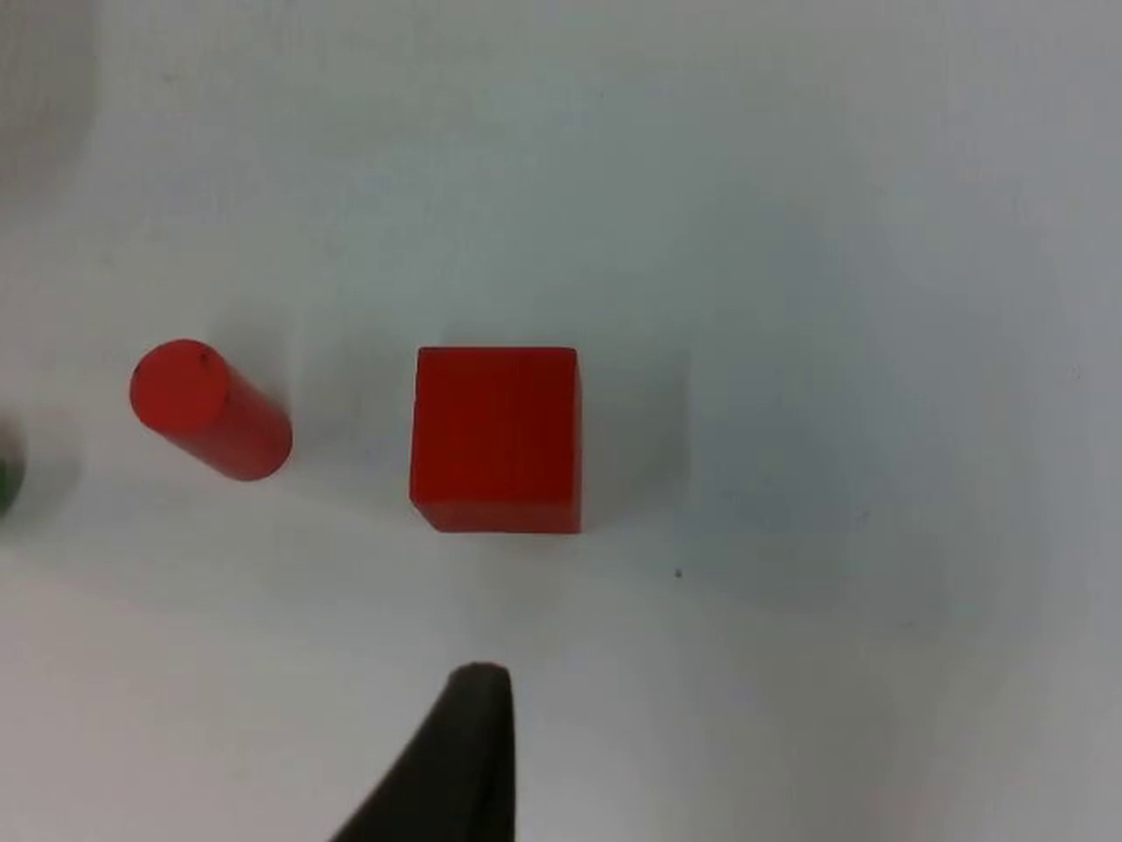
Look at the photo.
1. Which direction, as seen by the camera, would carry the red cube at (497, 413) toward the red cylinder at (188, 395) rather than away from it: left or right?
Left.
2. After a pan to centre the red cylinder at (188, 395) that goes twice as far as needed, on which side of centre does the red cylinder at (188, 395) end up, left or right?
Right.
